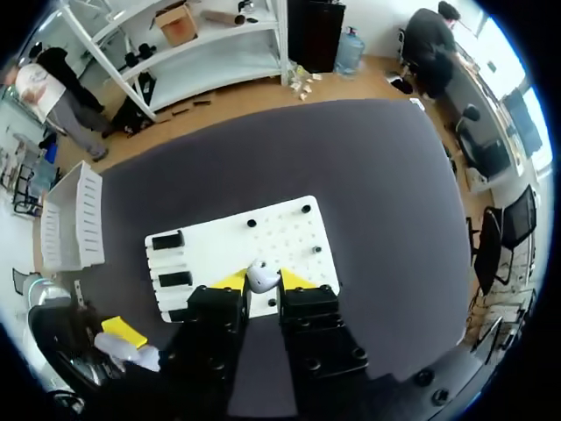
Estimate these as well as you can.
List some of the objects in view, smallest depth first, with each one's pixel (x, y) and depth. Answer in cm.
1. black rectangular block: [181, 278], 23.5 cm
2. black rectangular block: [174, 240], 24.9 cm
3. white pegboard: [291, 235], 26.3 cm
4. white metal shelf: [213, 66], 117.2 cm

